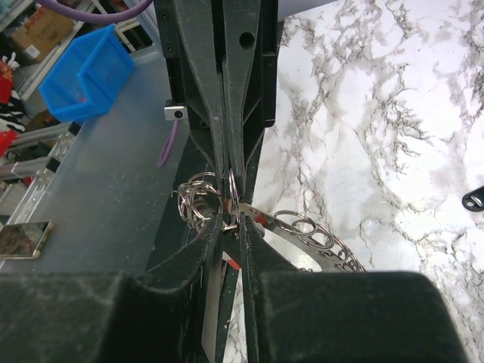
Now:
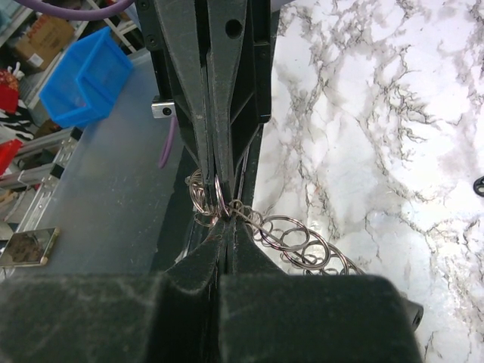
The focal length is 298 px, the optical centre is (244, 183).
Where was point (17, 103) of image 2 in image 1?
[11, 94]
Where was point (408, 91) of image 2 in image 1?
[405, 108]
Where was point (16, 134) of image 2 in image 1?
[7, 125]
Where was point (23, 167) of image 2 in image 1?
[16, 159]
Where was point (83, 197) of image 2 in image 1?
[79, 192]
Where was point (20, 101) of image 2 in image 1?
[13, 92]
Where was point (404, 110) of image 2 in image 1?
[401, 125]
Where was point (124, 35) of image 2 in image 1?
[123, 32]
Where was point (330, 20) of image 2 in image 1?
[333, 35]
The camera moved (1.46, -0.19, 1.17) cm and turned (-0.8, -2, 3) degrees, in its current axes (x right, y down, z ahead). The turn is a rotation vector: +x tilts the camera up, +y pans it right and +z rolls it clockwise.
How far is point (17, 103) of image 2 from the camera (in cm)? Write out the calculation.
Same point in image 1: (11, 94)
Lens distortion: small
With the camera's turn undone = (11, 94) rotated by (0.8, 2, -3) degrees = (22, 104)
Parallax in x = 22 - 17 = 5 px, too small to triangulate
Depth by eye ≈ 171.8 cm
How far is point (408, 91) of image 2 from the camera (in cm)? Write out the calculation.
Same point in image 1: (405, 108)
Lens distortion: small
With the camera's turn undone = (405, 108) rotated by (0.8, 2, -3) degrees = (415, 93)
Parallax in x = 415 - 408 = 7 px, too small to triangulate
Depth by eye ≈ 38.5 cm
